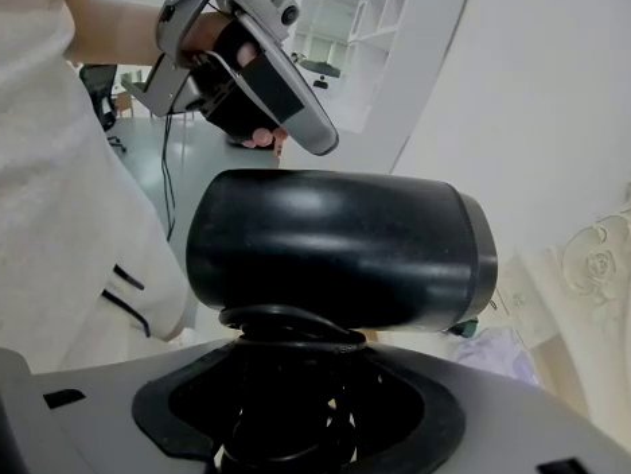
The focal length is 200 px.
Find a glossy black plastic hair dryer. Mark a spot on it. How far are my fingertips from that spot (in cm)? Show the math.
Where the fingertips would meet: pixel (278, 336), depth ≈ 10.7 cm
Glossy black plastic hair dryer: pixel (334, 251), depth ≈ 7.6 cm
Forward = object depth − fingertip depth = 7.6 − 10.7 = -3.1 cm
Right of the fingertips ≈ 2.3 cm
Down from the fingertips ≈ -4.9 cm
Total distance = √(forward² + right² + down²) = √((-3.1)² + 2.3² + (-4.9)²) = 6.2 cm
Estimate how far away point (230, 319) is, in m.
0.085
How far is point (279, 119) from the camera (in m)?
0.120
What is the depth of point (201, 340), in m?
0.202
